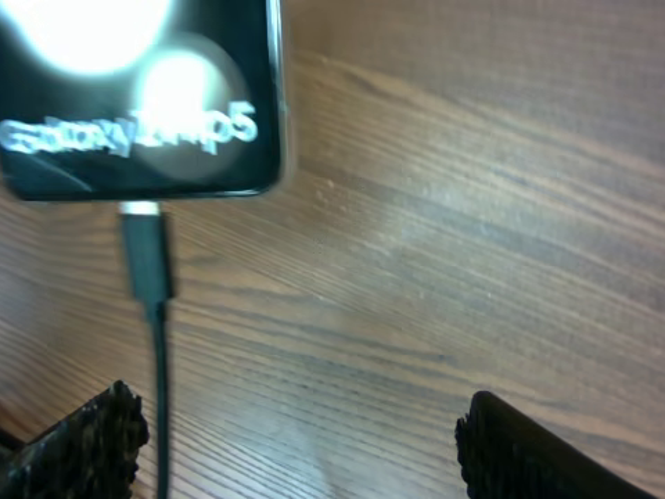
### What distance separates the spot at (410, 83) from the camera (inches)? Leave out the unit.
12.3

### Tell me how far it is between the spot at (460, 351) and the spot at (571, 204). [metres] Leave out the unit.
0.117

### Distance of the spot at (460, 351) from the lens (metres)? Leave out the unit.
0.301

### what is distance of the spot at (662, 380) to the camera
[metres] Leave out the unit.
0.281

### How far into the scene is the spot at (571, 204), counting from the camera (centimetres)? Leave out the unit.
29.2

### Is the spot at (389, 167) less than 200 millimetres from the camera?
no

